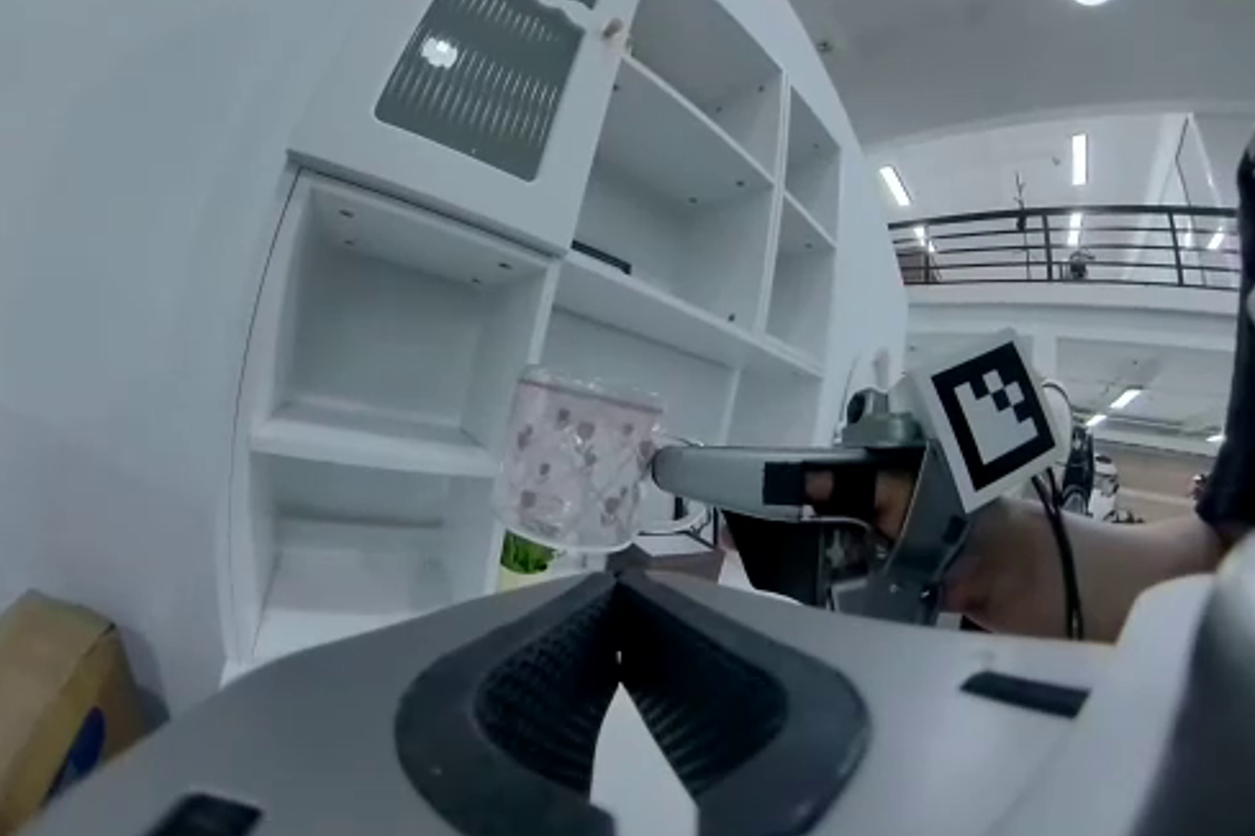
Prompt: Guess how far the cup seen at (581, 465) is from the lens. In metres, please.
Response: 0.186 m

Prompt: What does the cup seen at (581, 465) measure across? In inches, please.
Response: 2.8 in

